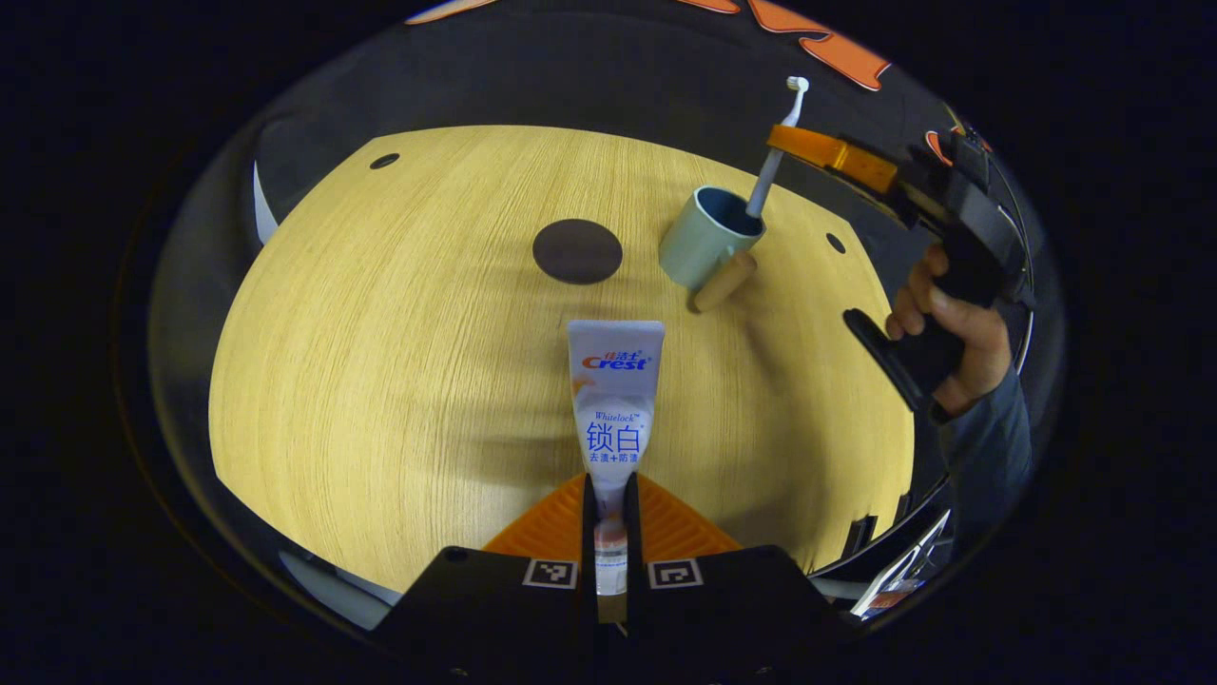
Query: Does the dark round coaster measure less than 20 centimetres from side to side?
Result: Yes
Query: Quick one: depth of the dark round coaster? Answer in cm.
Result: 36.2
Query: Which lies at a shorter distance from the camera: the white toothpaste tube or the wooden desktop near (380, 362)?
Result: white toothpaste tube
